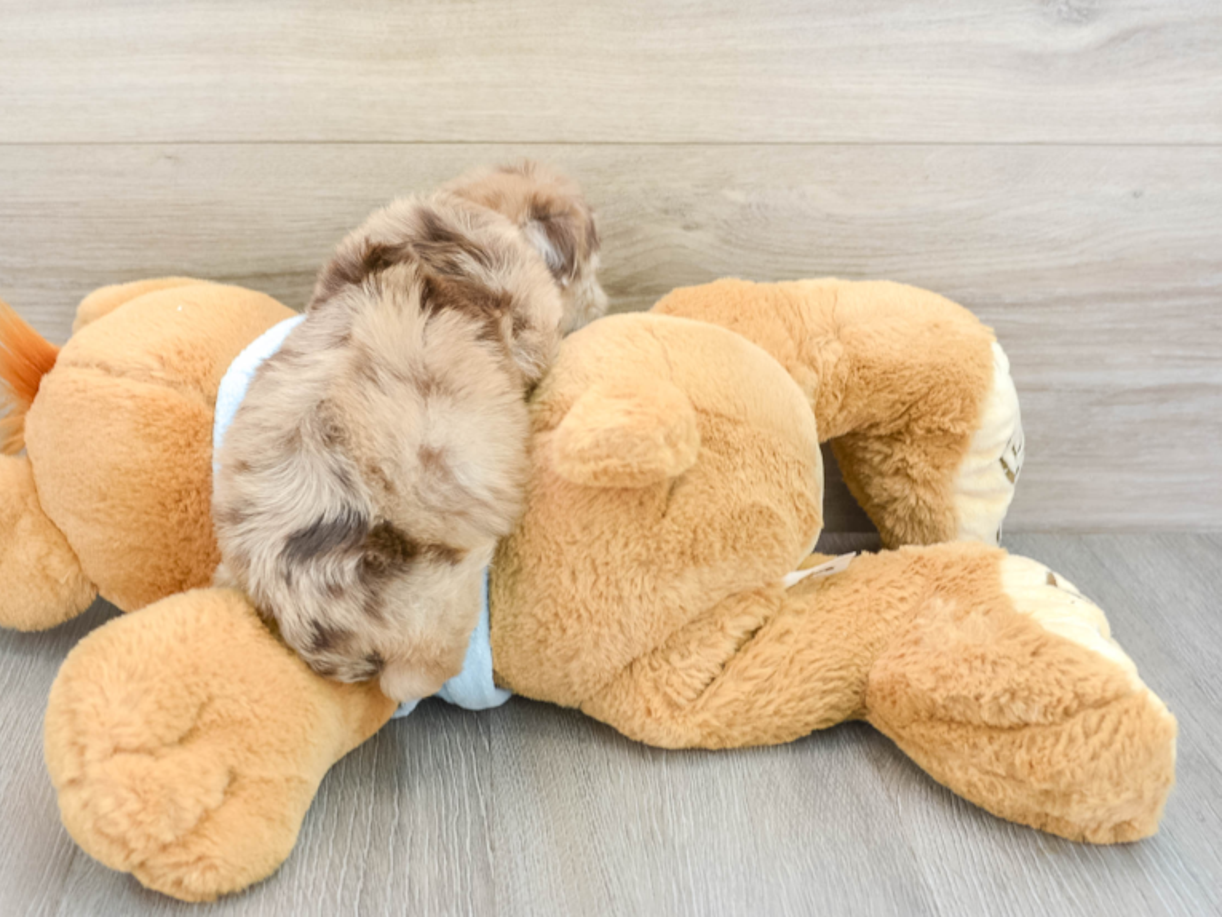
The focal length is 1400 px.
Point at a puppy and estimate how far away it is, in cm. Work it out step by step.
Location: (404, 425)
Edge pixels: (304, 655), (515, 166)
Size in the image = √((515 - 304)² + (655 - 166)²) = 533 px
Actual size ≈ 23.5 cm
Distance from the camera = focal length × actual size / size in the image = 1400 × 23.5 / 533 = 61.7 cm
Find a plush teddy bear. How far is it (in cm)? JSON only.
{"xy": [575, 579], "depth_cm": 65.2}
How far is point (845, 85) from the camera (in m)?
0.774
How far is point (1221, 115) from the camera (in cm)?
77.8
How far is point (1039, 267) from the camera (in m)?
0.809
